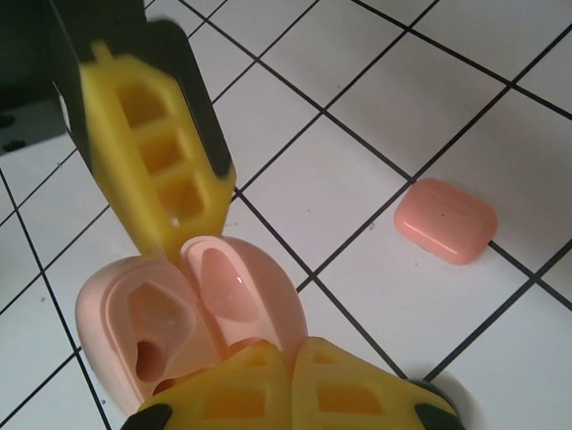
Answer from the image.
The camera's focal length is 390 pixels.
**Question:** Depth estimate for the pink rounded-rectangular case near 446,220, please. Measure in cm.
**Answer:** 24.7 centimetres.

**Question:** What's nearer the camera in this picture, point 426,350 or the lid near 245,292?
**Answer:** The lid near 245,292.

**Question:** Point 99,60 or point 237,130, farther from camera?
**Answer:** Point 237,130.

**Question:** Camera distance of point 9,79? Measure in cm.
**Answer:** 9.4 centimetres.

